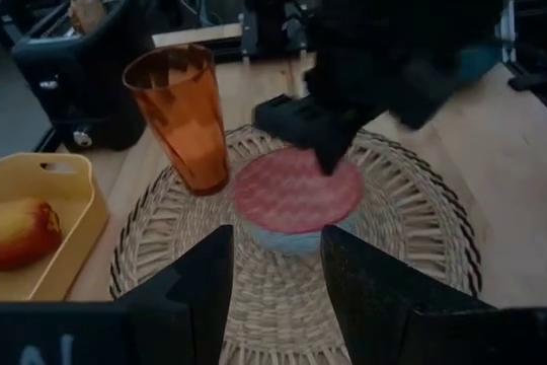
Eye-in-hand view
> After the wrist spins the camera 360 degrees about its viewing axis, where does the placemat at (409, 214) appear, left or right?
Right
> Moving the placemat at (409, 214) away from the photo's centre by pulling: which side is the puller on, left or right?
Right
